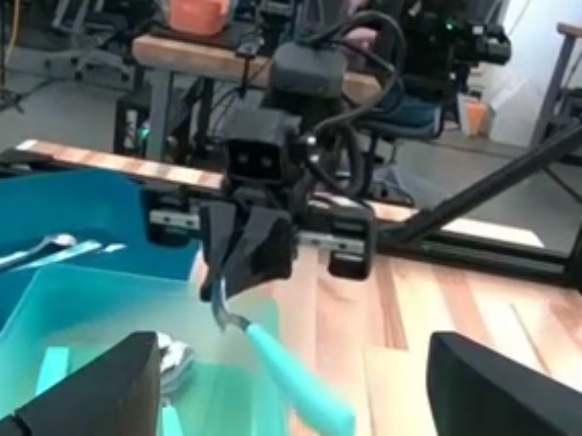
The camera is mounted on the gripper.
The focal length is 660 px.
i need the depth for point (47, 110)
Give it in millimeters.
About 3840 mm from the camera.

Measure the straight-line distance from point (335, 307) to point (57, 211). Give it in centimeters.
Around 30.3 cm, point to point.

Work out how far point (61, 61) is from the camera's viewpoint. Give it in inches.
It's 181.3 in away.

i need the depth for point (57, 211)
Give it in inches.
26.4 in, roughly.

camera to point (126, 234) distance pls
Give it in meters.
About 0.691 m.

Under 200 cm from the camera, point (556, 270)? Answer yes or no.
yes

